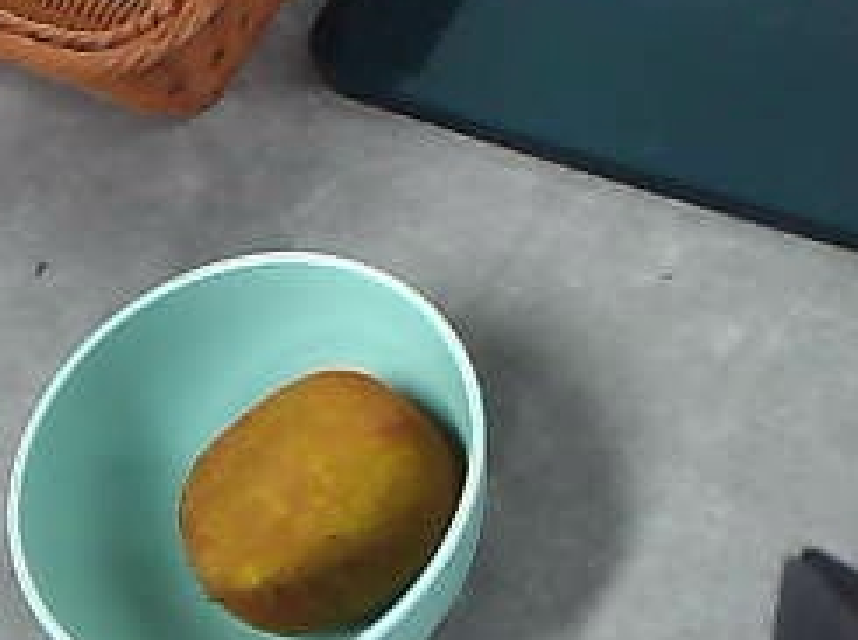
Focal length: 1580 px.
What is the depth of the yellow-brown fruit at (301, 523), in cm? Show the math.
Actual size ≈ 6.8 cm
Opposite edges: (229, 610), (409, 395)
Apparent size = √((409 − 229)² + (610 − 395)²) = 280 px
Depth = focal length × actual size / apparent size = 1580 × 6.8 / 280 = 38.4 cm
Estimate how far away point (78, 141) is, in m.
0.54
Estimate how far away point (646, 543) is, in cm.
38.7
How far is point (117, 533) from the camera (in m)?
0.41
